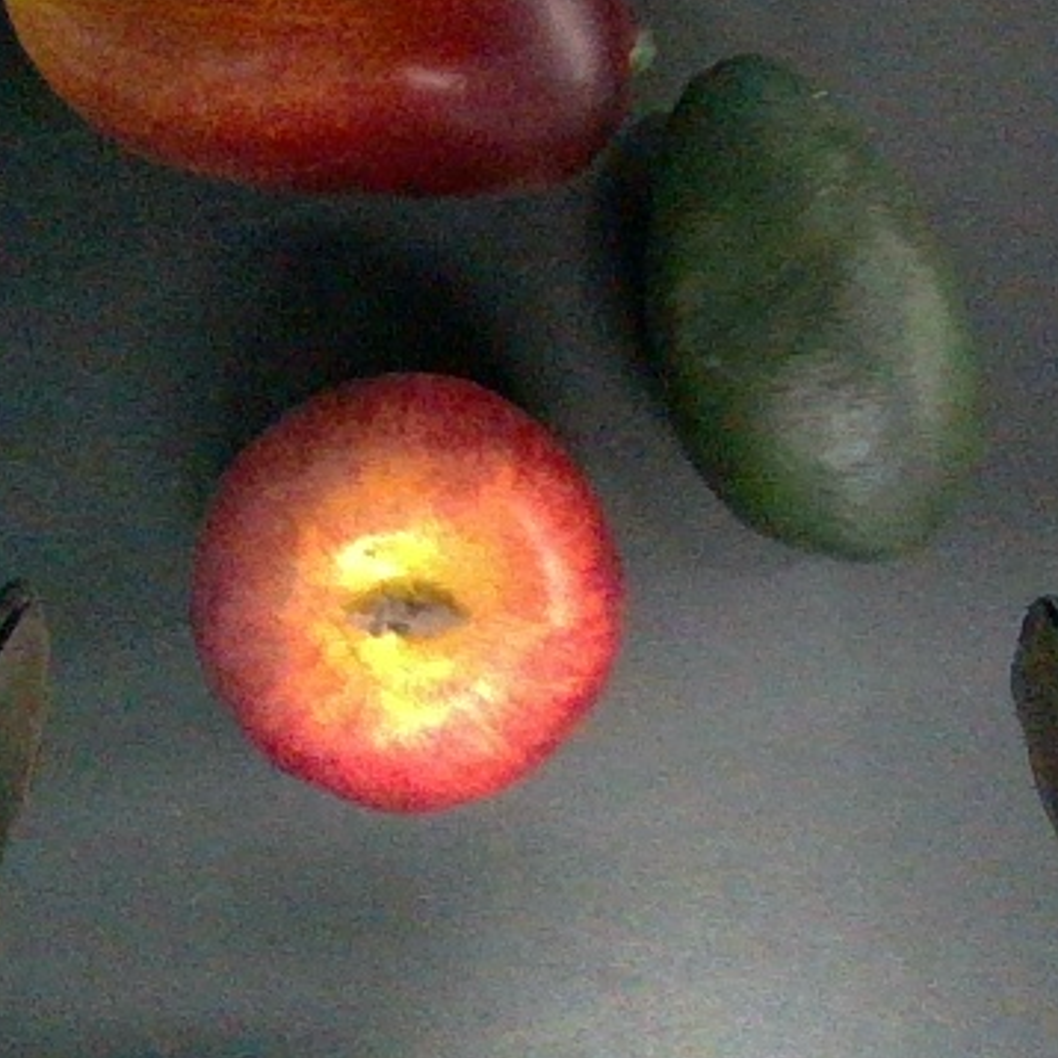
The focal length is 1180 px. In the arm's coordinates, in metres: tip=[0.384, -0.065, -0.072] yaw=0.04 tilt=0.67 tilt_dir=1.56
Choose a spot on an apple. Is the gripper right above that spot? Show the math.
Apple: at (409, 592)
Where the gripper would land: (454, 592)
Gap right in the picture ≈ -0.007 m
Gap up in the picture ≈ 0.000 m
Picture right, in the arm's axes = (cos(yaw), sin(yaw)) = (cos(0.04), sin(0.04)) = (0.999, 0.040)
Picture up, in the arm's axes = (-sin(yaw), cos(yaw)) = (-0.040, 0.999)
Move = gap right × picture right + gap up × picture up = -0.007 × (0.999, 0.040) + 0.000 × (-0.040, 0.999) = (-0.007, 0.000) m
New position = tip + move = (0.384, -0.065) + (-0.007, 0.000) = (0.377, -0.065) m
Distance to move = √((-0.007)² + 0.000²) = 0.007 m
Lined up (within 0.02 m)? 0.007 < 0.02, so yes
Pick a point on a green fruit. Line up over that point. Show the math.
Green fruit: at (808, 305)
Where the gripper would land: (454, 592)
Gap right in the picture ≈ 0.060 m
Gap up in the picture ≈ 0.049 m
Picture right, in the arm's axes = (cos(yaw), sin(yaw)) = (cos(0.04), sin(0.04)) = (0.999, 0.040)
Picture up, in the arm's axes = (-sin(yaw), cos(yaw)) = (-0.040, 0.999)
Move = gap right × picture right + gap up × picture up = 0.060 × (0.999, 0.040) + 0.049 × (-0.040, 0.999) = (0.058, 0.051) m
New position = tip + move = (0.384, -0.065) + (0.058, 0.051) = (0.442, -0.014) m
Distance to move = √(0.058² + 0.051²) = 0.077 m
Lined up before moving (within 0.02 m)? 0.077 ≥ 0.02, so no
